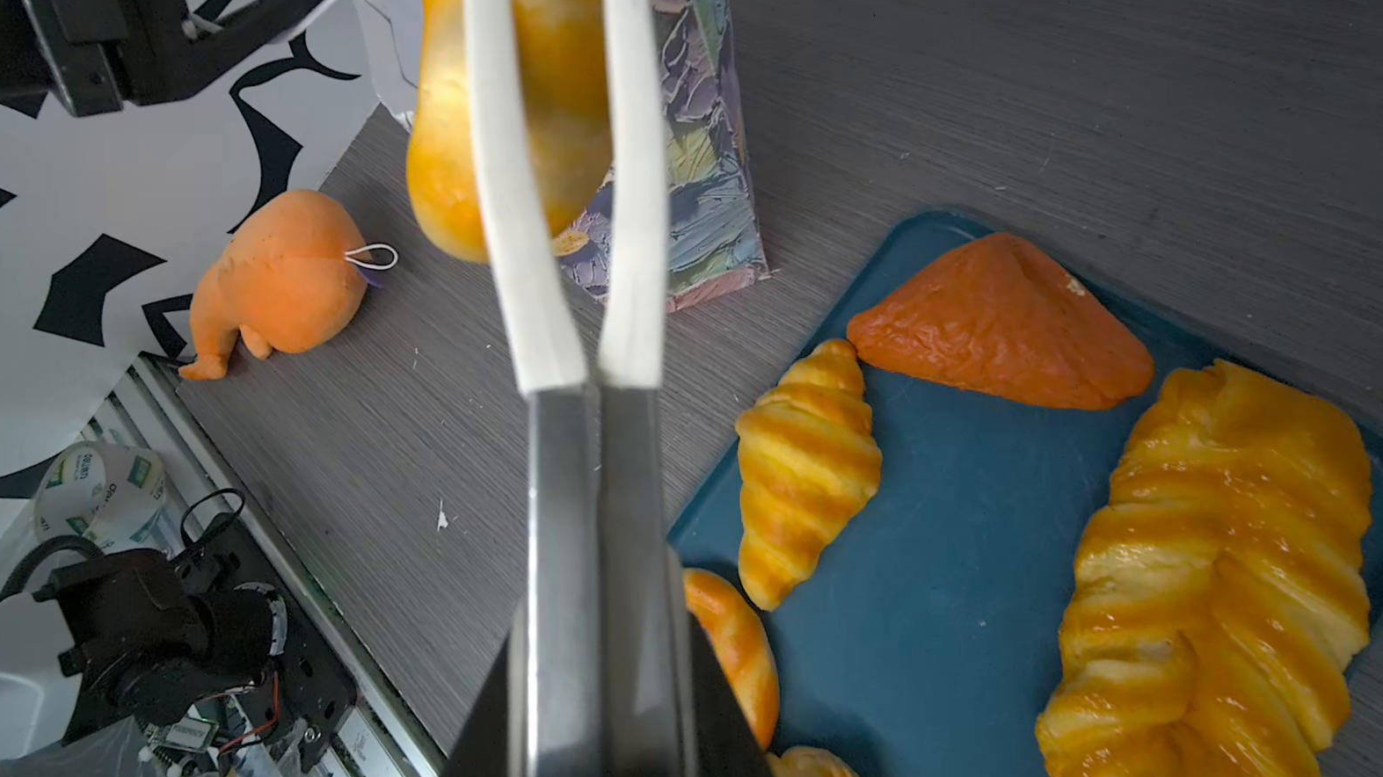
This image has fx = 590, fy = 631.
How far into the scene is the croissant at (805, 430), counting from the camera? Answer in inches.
Roughly 13.1 inches
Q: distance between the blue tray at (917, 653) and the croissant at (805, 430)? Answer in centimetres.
Roughly 12.6 centimetres
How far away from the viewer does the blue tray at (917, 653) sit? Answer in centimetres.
Roughly 32.1 centimetres
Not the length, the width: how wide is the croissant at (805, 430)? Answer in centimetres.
Roughly 7.5 centimetres
